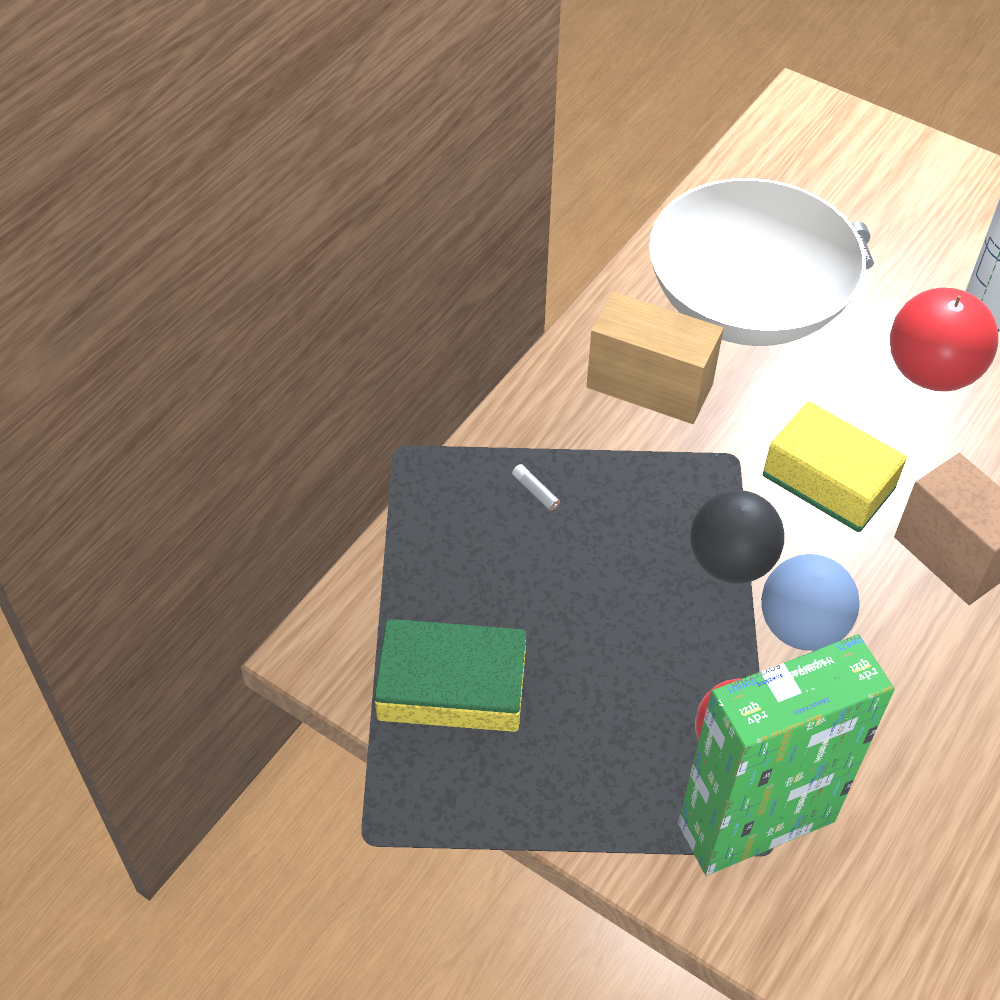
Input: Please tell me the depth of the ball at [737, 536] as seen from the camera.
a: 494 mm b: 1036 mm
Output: b
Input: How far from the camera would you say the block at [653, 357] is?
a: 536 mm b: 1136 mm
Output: b
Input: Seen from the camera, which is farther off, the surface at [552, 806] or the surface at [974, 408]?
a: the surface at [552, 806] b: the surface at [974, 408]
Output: b
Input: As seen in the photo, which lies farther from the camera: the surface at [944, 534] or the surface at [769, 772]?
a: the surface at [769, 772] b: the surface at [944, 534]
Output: b
